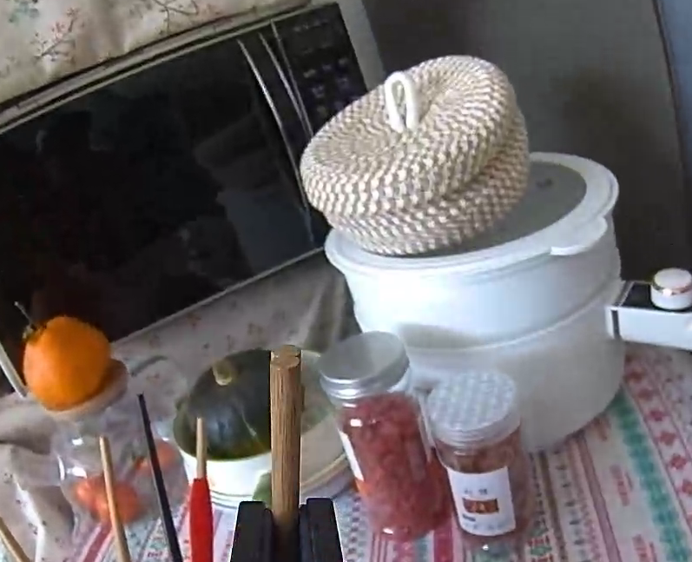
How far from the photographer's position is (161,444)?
22.72 inches

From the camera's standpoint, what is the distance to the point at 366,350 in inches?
17.02

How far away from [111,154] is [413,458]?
1.343 ft

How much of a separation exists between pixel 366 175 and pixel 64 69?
0.319m

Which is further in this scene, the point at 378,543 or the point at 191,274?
the point at 191,274

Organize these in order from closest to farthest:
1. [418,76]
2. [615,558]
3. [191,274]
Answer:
[615,558] → [418,76] → [191,274]

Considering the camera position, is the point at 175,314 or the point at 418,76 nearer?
the point at 418,76

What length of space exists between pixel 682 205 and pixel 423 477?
1.336ft

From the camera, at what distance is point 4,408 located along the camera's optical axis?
65.1 cm

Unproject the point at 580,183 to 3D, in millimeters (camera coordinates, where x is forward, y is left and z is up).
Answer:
(485, -194, 82)

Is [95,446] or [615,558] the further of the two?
[95,446]

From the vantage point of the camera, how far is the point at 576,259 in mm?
432

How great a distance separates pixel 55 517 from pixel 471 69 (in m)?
0.640

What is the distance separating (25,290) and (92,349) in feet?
0.461

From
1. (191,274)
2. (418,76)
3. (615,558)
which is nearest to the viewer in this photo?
(615,558)

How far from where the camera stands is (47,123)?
1.785 feet

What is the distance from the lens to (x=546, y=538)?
42.4 centimetres

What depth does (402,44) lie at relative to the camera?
0.792 m

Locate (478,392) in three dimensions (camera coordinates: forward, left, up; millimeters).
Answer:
(403, -89, -73)

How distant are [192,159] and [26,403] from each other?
0.351 metres

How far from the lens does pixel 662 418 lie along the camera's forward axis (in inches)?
19.53

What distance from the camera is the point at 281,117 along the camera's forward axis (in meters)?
0.644

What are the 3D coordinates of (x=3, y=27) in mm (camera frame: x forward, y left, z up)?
(482, 311, 246)
